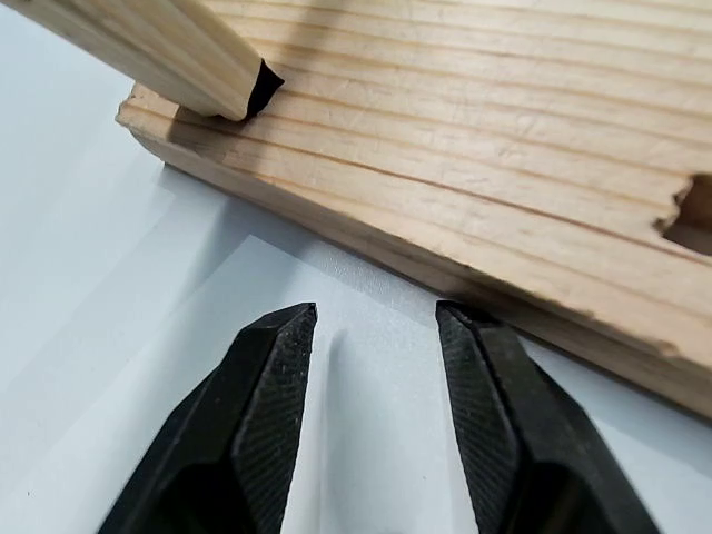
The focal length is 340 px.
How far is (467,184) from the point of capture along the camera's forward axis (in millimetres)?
84

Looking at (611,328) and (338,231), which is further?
(338,231)

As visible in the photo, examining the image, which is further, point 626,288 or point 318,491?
point 318,491

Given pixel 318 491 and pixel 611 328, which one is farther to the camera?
pixel 318 491

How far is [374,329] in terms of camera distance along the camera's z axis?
0.11 m

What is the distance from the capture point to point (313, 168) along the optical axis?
10.1cm

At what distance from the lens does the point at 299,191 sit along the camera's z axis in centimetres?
10.0

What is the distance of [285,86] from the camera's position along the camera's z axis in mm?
114

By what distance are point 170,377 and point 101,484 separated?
0.04 metres

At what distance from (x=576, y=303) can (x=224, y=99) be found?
113 millimetres

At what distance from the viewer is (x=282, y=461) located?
0.229 ft

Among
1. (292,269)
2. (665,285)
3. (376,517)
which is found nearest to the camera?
(665,285)

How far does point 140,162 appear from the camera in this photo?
0.17m

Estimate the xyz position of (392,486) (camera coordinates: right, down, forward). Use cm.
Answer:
(0.7, 5.7, 9.7)

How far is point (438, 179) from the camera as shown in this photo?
87 mm

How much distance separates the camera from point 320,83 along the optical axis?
10.9 centimetres

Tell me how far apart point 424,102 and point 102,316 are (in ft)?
0.52

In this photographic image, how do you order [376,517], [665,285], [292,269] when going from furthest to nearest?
[292,269] → [376,517] → [665,285]

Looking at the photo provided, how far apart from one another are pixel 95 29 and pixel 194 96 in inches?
1.18

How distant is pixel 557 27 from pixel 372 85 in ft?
0.17

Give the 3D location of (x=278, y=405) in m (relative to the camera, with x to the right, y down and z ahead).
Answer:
(-0.018, 0.024, 0.069)

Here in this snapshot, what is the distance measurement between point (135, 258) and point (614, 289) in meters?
0.18

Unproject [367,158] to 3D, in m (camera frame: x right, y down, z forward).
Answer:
(0.000, -0.037, 0.096)
